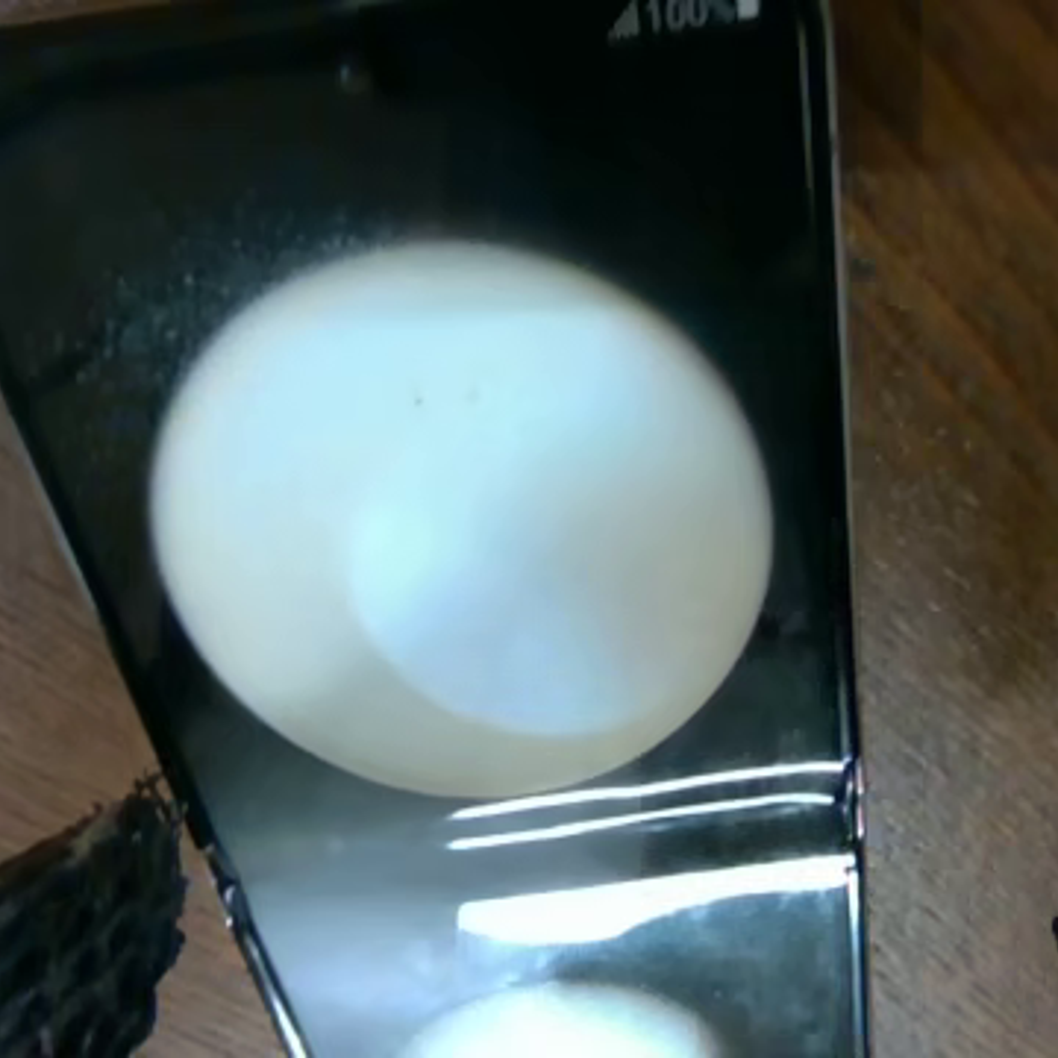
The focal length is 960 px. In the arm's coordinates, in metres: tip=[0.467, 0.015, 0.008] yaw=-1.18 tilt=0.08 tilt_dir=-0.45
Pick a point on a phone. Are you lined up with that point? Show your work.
Phone: at (160, 151)
Going straight down, the gripper lands at: (628, 802)
Gap right in the picture ~ -0.038 m
Gap up in the picture ~ 0.065 m
Picture right, in the arm's axes = (cos(yaw), sin(yaw)) = (cos(-1.18), sin(-1.18)) = (0.381, -0.925)
Picture up, in the arm's axes = (-sin(yaw), cos(yaw)) = (0.925, 0.381)
Move = gap right * picture right + gap up * picture up = -0.038 * (0.381, -0.925) + 0.065 * (0.925, 0.381) = (0.046, 0.060) m
Goal = tip + move = (0.467, 0.015) + (0.046, 0.060) = (0.513, 0.075) m
Length of the move = sqrt(0.046**2 + 0.060**2) = 0.076 m
Lined up (within 0.02 m)? 0.076 >= 0.02, so no
